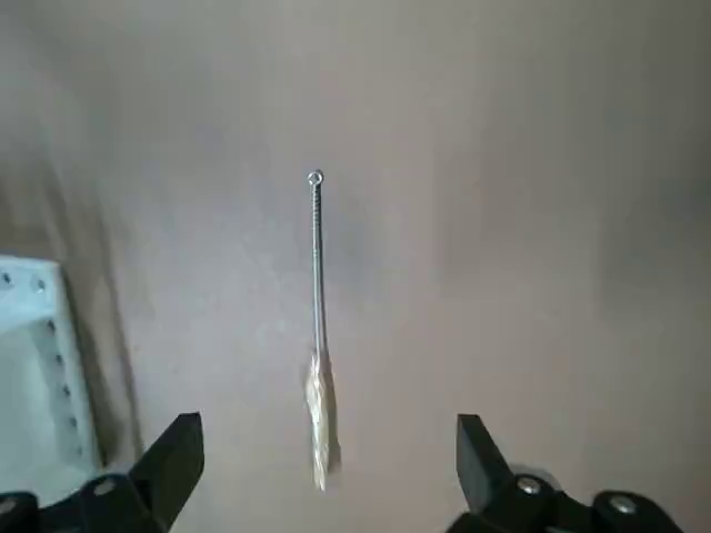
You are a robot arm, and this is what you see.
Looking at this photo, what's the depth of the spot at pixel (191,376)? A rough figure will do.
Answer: Close to 291 millimeters.
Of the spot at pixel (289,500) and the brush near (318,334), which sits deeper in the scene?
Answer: The spot at pixel (289,500) is deeper.
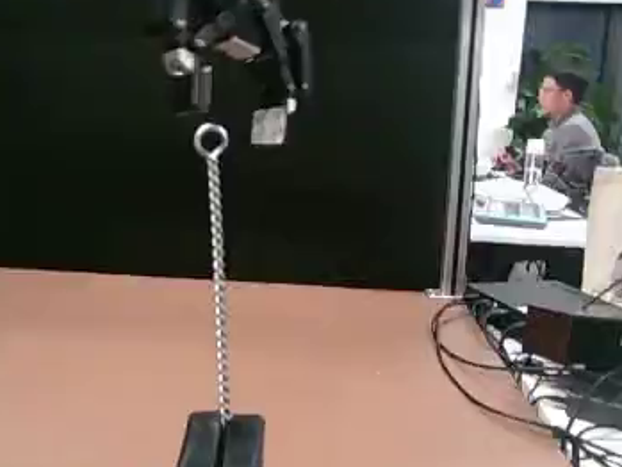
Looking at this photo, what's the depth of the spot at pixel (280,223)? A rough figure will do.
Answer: Close to 1362 millimeters.
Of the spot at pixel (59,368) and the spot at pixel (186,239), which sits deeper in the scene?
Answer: The spot at pixel (186,239) is deeper.
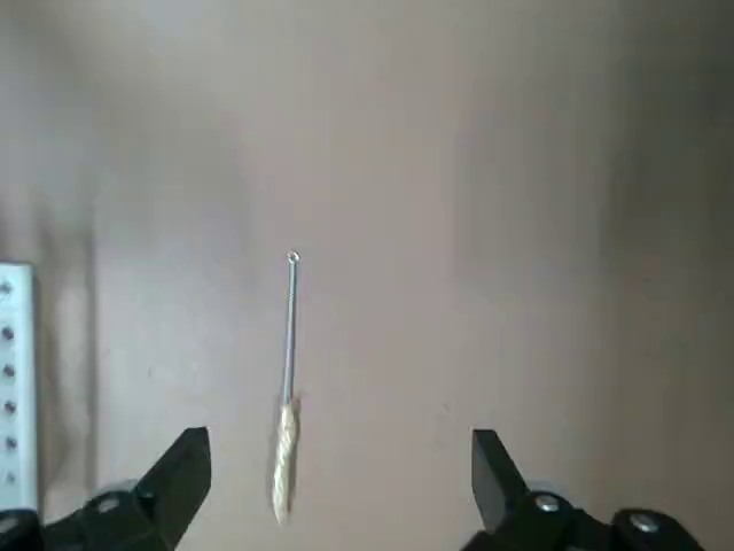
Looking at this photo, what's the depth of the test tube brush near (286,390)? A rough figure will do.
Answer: Close to 322 millimeters.
